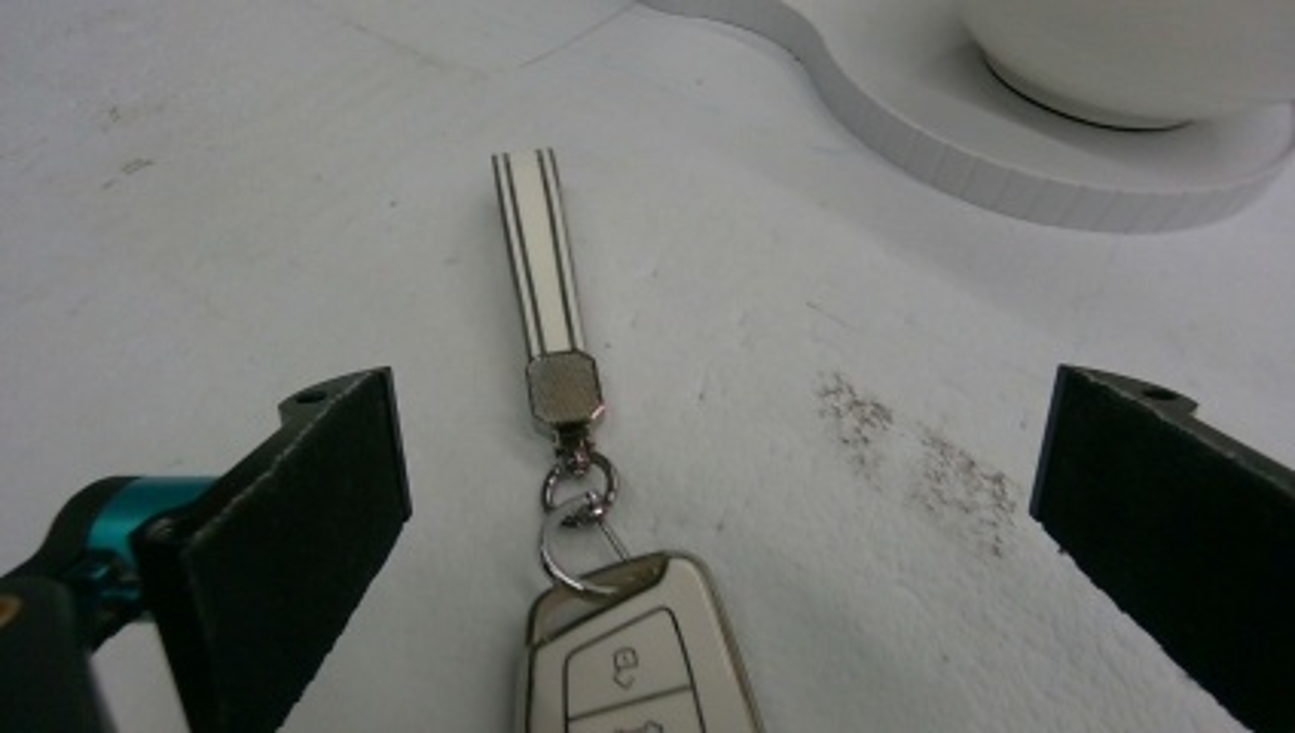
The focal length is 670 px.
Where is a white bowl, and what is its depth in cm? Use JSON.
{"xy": [1143, 65], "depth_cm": 17.8}
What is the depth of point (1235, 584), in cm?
6.4
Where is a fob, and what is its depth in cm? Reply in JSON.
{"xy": [630, 670], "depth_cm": 10.6}
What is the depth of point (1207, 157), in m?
0.205
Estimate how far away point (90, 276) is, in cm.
17.5
